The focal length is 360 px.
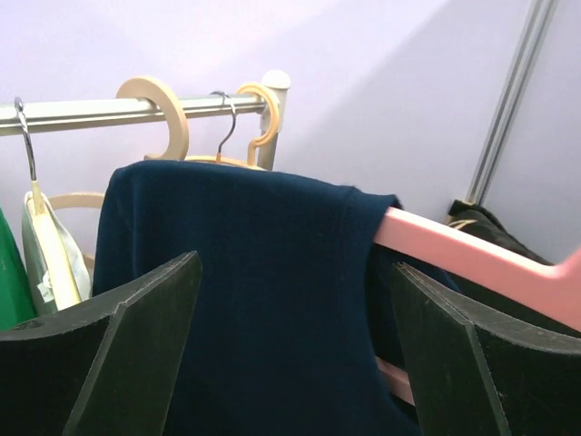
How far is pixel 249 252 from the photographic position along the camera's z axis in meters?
0.17

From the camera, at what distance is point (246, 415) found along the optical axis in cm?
20.9

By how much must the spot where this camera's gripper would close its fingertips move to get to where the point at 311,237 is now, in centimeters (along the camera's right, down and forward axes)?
(0.8, -1.1, 0.6)

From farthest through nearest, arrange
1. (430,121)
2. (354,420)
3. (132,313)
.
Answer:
1. (430,121)
2. (354,420)
3. (132,313)

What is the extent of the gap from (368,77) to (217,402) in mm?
561

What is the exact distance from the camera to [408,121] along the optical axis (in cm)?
67.8

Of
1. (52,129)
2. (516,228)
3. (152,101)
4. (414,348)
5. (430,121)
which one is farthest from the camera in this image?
(516,228)

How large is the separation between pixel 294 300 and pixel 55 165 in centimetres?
47.4

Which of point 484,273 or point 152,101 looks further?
point 152,101

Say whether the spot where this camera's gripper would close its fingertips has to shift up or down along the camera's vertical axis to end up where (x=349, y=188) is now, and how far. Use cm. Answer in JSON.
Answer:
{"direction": "up", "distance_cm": 3.2}

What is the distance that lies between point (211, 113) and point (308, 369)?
245 millimetres

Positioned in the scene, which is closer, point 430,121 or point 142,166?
point 142,166

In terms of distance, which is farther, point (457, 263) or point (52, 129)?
point (52, 129)

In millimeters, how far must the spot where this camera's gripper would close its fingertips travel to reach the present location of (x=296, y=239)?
14

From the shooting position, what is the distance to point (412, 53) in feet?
2.03

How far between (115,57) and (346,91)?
0.35 m

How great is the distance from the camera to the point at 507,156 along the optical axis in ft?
2.48

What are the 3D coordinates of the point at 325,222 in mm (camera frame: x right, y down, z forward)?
(12, 0, 150)

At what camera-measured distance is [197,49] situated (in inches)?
19.57

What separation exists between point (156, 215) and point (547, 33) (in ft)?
2.65

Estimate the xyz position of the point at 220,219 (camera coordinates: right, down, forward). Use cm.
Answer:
(-3.7, -0.1, 17.5)

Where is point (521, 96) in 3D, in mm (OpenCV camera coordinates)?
(461, -255, 716)

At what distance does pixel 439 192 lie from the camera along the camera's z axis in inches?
31.07

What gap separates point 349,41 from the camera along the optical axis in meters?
0.57

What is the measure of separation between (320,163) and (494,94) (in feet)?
1.33

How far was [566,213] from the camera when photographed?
65.9 cm

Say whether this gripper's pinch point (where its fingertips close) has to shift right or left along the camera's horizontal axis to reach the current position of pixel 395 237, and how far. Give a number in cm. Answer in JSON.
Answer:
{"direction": "right", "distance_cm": 3.9}
